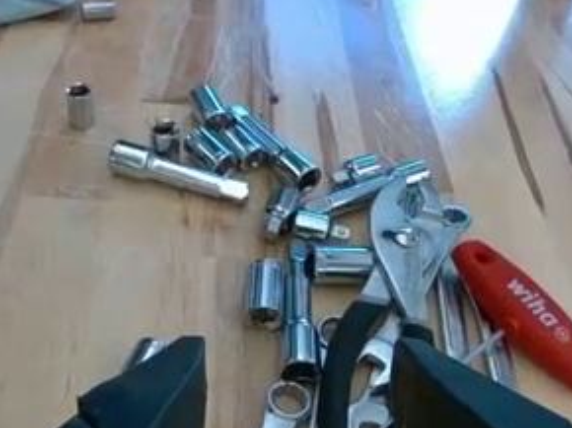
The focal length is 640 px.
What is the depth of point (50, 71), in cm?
37.8
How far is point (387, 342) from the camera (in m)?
0.263
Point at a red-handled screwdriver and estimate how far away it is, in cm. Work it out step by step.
Location: (533, 316)
Edge pixels: (502, 341), (548, 295)
Span in the image = sqrt((548 - 502)^2 + (341 - 295)^2) = 65 px
True span ≈ 2.7 cm
Distance = focal length * true span / span in the image = 640 * 2.7 / 65 = 26.6 cm
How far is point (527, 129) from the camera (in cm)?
38.4
